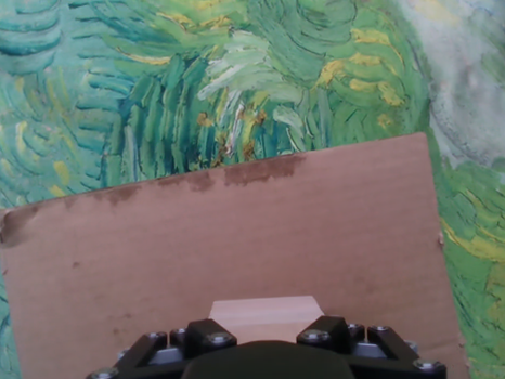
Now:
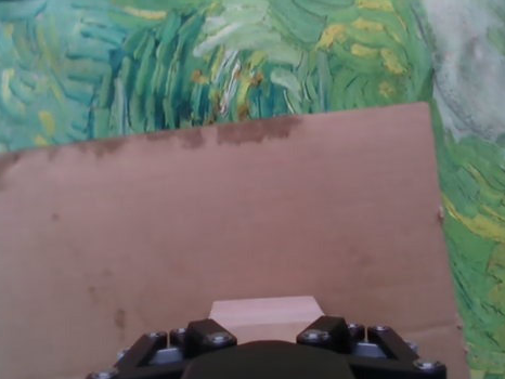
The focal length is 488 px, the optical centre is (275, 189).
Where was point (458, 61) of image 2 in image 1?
[454, 89]
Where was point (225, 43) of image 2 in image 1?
[229, 86]
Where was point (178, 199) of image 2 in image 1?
[191, 240]
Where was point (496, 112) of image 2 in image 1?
[492, 137]
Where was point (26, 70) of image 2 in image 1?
[39, 122]
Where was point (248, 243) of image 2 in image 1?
[259, 277]
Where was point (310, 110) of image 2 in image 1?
[312, 146]
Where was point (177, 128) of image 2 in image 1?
[186, 170]
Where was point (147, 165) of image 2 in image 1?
[160, 209]
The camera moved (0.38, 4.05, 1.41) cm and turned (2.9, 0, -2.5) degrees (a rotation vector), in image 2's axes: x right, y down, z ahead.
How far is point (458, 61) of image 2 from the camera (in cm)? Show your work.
Match in image 1: (454, 89)
Lens distortion: small
With the camera's turn undone = (454, 89) rotated by (-2.9, 0, 2.5) degrees = (456, 122)
Shift in y = 122 - 61 = 61 px
Pixels from centre = 122 - 189 = -67 px
Depth = (focal length · move down - pixels from centre · move ahead) / shift = (488 · 4.05 - (-67) · 1.41) / 61 = (1976.4 - (-94.47)) / 61 = 2070.87 / 61 = 33.9 cm
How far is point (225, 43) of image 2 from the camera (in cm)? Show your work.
Match in image 1: (229, 86)
Lens distortion: small
With the camera's turn undone = (229, 86) rotated by (-2.9, 0, 2.5) degrees = (233, 110)
Shift in y = 110 - 43 = 67 px
Pixels from centre = 110 - 189 = -79 px
Depth = (focal length · move down - pixels from centre · move ahead) / shift = (488 · 4.05 - (-79) · 1.41) / 67 = (1976.4 - (-111.39)) / 67 = 2087.79 / 67 = 31.2 cm
